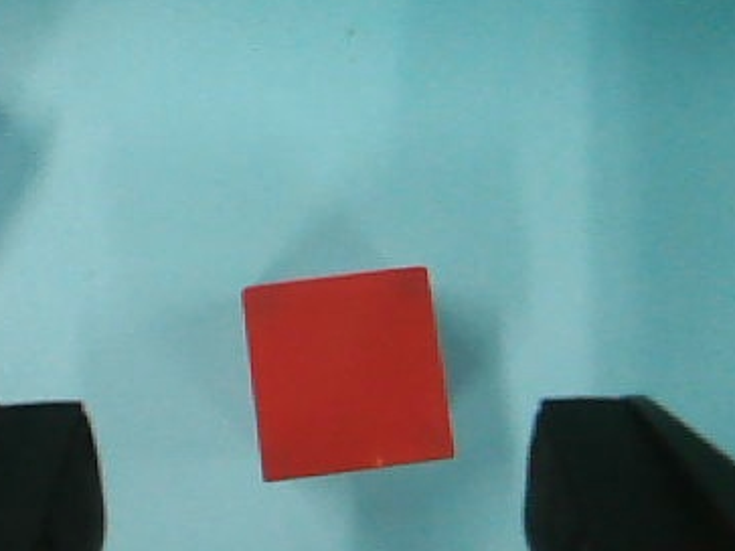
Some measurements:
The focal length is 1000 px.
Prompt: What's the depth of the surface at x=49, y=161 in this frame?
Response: around 0.219 m

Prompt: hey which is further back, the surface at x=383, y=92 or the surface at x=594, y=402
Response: the surface at x=383, y=92

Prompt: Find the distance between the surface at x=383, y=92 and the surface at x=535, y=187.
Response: around 0.040 m

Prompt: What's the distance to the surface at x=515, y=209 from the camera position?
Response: around 0.228 m

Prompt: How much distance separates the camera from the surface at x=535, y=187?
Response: around 0.228 m

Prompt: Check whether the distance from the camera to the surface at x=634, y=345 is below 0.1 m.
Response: nope

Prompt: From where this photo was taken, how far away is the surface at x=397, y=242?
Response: around 0.225 m

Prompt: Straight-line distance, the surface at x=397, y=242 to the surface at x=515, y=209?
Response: around 0.028 m

